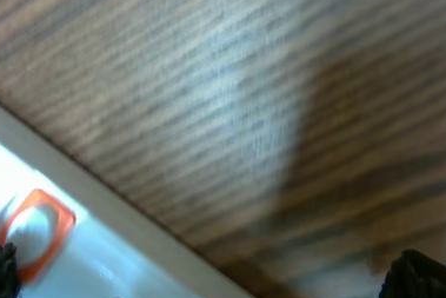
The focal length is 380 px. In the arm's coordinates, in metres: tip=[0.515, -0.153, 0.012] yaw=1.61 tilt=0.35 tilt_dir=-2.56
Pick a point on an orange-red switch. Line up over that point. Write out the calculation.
Orange-red switch: pixel (34, 230)
Going straight down, the gripper lands at: (222, 234)
Error right in the picture ≈ -0.047 m
Error up in the picture ≈ 0.006 m
Picture right, in the arm's axes = (cos(yaw), sin(yaw)) = (cos(1.61), sin(1.61)) = (-0.039, 0.999)
Picture up, in the arm's axes = (-sin(yaw), cos(yaw)) = (-0.999, -0.039)
Move = error right × picture right + error up × picture up = -0.047 × (-0.039, 0.999) + 0.006 × (-0.999, -0.039) = (-0.004, -0.047) m
Goal = tip + move = (0.515, -0.153) + (-0.004, -0.047) = (0.511, -0.200) m
Distance to move = √((-0.004)² + (-0.047)²) = 0.047 m
Lined up already (within 0.02 m)? 0.047 ≥ 0.02, so no
